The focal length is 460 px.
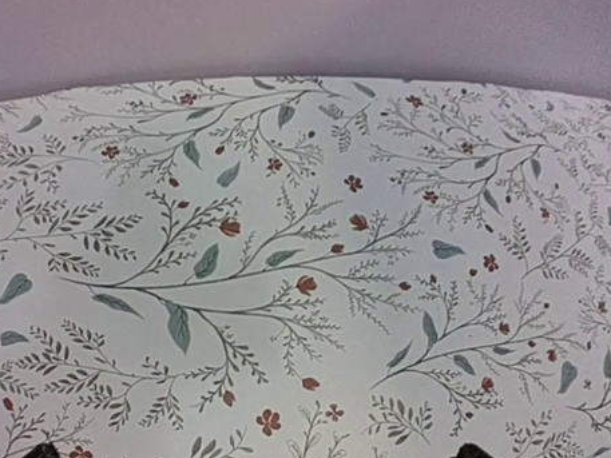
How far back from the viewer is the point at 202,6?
368 mm

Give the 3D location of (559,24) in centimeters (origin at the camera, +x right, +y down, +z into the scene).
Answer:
(31.9, -25.1, 46.9)

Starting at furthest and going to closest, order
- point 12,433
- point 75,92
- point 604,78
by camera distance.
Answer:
point 604,78
point 75,92
point 12,433

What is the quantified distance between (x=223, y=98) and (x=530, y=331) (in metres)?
0.353

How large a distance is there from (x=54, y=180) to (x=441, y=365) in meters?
0.348

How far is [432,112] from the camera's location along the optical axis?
18.48 inches

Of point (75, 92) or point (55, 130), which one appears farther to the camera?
point (75, 92)

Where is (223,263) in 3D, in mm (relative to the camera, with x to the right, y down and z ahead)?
(-61, 26, 334)

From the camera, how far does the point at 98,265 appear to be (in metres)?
0.313

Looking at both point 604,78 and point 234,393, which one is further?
point 604,78

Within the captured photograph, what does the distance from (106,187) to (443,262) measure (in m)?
0.288

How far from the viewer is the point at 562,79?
0.557 m

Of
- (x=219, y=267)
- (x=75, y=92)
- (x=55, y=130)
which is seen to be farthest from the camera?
(x=75, y=92)

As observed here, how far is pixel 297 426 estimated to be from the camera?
0.286 meters

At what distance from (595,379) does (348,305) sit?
25.1 cm

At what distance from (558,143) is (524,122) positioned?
2.01 inches

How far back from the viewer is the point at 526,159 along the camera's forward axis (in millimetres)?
468

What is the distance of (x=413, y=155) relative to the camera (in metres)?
0.430

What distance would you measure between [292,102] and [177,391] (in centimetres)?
28.9

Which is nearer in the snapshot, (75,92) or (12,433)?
(12,433)

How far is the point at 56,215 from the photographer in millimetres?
325

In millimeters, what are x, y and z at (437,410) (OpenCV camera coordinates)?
(100, 132, 309)

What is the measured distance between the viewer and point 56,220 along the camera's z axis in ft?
1.059
